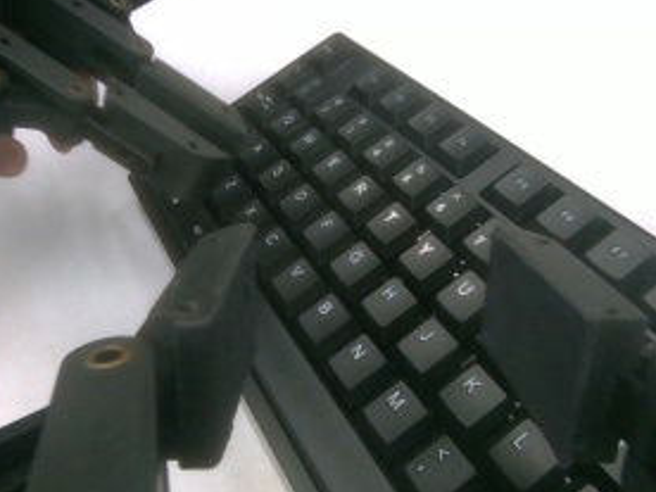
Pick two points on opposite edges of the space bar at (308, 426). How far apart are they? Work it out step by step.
Real size ≈ 1.7 cm
Edges: (290, 439), (339, 406)
Size in pixels = sqrt((339 - 290)^2 + (439 - 406)^2) = 59 px
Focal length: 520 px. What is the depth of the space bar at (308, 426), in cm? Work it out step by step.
Depth = focal length * real size / size in pixels = 520 * 1.7 / 59 = 15.0 cm
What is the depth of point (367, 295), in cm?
17.0
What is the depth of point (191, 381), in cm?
7.2
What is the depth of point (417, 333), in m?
0.153
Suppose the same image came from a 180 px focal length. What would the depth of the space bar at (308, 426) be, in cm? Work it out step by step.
Depth = focal length * real size / size in pixels = 180 * 1.7 / 59 = 5.2 cm
